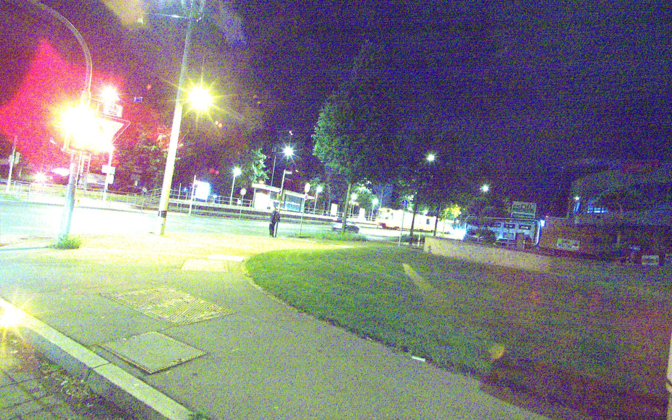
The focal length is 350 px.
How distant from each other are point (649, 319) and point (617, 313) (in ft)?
1.30

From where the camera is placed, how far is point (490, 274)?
21.4 feet

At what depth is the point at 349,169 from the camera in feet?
77.1

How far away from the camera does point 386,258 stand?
7.85 meters

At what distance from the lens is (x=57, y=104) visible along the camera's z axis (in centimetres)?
4281

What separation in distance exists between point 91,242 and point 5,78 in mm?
46399

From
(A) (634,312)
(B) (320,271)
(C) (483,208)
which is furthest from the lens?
(C) (483,208)

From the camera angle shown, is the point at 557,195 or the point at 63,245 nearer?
the point at 63,245

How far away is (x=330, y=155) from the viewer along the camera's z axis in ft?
78.9

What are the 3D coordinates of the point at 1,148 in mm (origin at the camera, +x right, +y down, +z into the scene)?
(-40589, -8228, 41704)

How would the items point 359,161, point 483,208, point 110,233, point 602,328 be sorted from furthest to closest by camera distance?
point 359,161 > point 483,208 > point 110,233 > point 602,328

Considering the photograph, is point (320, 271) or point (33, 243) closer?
point (320, 271)

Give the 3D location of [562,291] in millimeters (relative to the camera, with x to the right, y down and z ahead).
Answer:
(3851, 1191, 5902)

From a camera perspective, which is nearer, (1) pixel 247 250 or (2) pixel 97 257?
(2) pixel 97 257

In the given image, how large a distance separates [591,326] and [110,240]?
11875 millimetres

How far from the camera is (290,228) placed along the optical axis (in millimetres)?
30874

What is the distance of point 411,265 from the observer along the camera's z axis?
278 inches

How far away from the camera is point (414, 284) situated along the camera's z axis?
6080mm

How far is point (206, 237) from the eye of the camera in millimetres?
14909

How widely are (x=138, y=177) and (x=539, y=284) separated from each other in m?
67.5

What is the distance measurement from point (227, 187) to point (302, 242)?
140 feet

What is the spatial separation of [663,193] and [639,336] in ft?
197

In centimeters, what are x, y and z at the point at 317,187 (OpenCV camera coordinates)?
(-422, -643, 7194)
